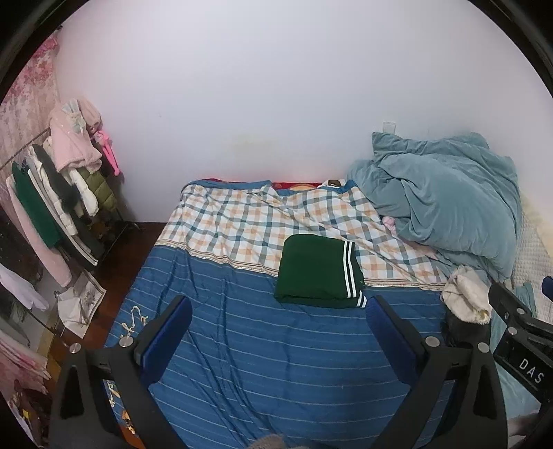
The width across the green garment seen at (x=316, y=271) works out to 331 millimeters.
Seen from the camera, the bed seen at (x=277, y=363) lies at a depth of 578 millimeters.
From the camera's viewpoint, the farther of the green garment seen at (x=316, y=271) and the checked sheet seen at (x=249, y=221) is the checked sheet.
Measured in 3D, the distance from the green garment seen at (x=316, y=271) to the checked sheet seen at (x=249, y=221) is 430 millimeters.
